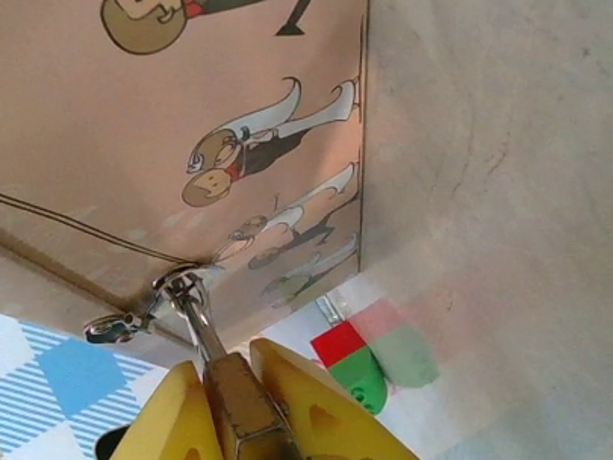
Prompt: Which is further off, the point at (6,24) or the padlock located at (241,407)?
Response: the padlock located at (241,407)

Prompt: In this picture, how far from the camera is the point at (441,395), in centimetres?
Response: approx. 23.2 centimetres

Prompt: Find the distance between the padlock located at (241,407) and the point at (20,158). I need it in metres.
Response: approx. 0.052 metres

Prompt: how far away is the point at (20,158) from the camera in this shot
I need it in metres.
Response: approx. 0.083 metres

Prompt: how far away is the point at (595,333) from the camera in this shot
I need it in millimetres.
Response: approx. 85 millimetres

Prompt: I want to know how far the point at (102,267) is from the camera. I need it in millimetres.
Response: approx. 119 millimetres

